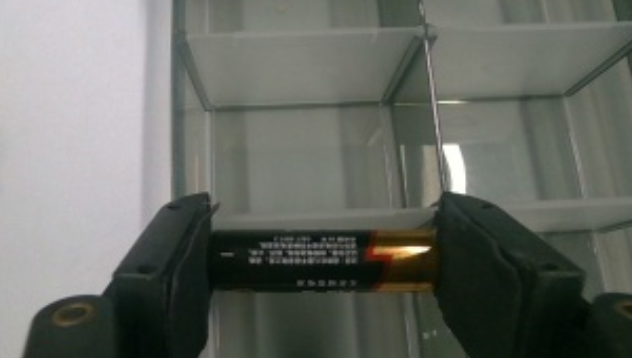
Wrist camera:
<question>Length of the straight line joining the battery at (323, 260) and the spot at (426, 257), in m? Format: JSON</question>
<answer>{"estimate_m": 0.019}</answer>
<question>What's the range from the camera to the battery at (323, 260), in m? Format: JSON</question>
<answer>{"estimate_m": 0.087}</answer>
<question>What's the distance to the spot at (622, 188) from the camera position, in m? Format: JSON</question>
<answer>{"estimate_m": 0.159}</answer>
<question>The spot at (245, 344) vs the spot at (171, 272), which is nearer the lens? Format: JSON</question>
<answer>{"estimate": "spot at (171, 272)"}</answer>
<question>Estimate the true distance between the spot at (245, 344) and the spot at (34, 236). Answer in m. Format: JSON</question>
<answer>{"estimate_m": 0.076}</answer>
